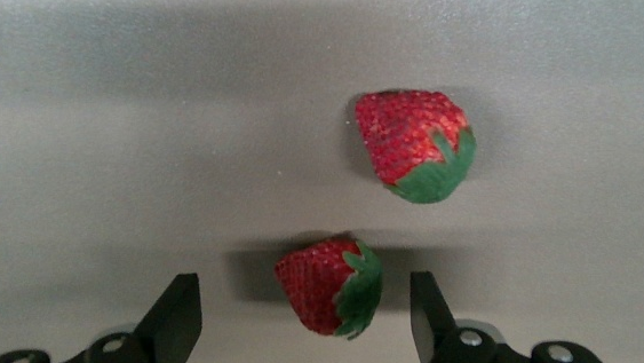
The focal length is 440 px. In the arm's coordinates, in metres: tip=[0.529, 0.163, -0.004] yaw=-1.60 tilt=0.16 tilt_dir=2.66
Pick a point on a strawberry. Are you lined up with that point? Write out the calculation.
Strawberry: at (332, 284)
Spot straight below the gripper: (305, 289)
Gap right in the picture ~ 0.011 m
Gap up in the picture ~ 0.018 m
Picture right, in the arm's axes = (cos(yaw), sin(yaw)) = (cos(-1.60), sin(-1.60)) = (-0.029, -1.000)
Picture up, in the arm's axes = (-sin(yaw), cos(yaw)) = (1.000, -0.029)
Move = gap right * picture right + gap up * picture up = 0.011 * (-0.029, -1.000) + 0.018 * (1.000, -0.029) = (0.018, -0.012) m
New position = tip + move = (0.529, 0.163) + (0.018, -0.012) = (0.547, 0.151) m
Distance to move = sqrt(0.018**2 + (-0.012)**2) = 0.022 m
Lined up (within 0.02 m)? 0.022 >= 0.02, so no
